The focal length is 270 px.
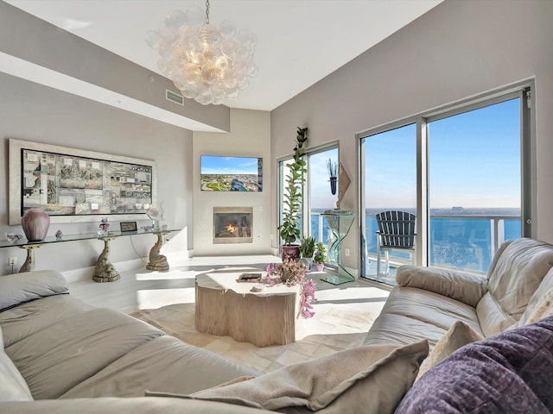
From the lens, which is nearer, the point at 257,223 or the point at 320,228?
the point at 320,228

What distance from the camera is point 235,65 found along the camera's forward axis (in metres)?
2.59

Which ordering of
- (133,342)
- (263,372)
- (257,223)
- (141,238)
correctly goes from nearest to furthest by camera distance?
(133,342) → (263,372) → (141,238) → (257,223)

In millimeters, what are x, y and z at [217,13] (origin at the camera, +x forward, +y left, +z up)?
(3084, 666, 2182)

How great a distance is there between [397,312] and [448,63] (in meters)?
2.70

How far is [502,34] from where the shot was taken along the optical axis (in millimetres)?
2459

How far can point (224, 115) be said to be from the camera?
589cm

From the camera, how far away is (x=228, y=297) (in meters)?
2.31

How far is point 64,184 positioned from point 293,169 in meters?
3.58

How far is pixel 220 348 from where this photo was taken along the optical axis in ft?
6.94

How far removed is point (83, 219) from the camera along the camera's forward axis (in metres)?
4.12

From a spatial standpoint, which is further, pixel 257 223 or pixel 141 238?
pixel 257 223

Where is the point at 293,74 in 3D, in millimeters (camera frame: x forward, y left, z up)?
(4508, -277, 2181)

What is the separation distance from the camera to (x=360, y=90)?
3.99 metres

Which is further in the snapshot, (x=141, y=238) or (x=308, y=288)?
(x=141, y=238)

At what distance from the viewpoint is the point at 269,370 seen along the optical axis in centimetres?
183

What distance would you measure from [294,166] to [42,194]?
3.81 meters

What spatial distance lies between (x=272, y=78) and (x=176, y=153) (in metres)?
2.43

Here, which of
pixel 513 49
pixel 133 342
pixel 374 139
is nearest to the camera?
pixel 133 342

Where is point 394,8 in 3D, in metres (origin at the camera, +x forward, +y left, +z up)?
(2.97, -1.28, 2.16)

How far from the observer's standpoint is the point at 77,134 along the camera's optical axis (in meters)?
4.04

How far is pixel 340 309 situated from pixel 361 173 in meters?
2.08

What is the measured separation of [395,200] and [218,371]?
323cm
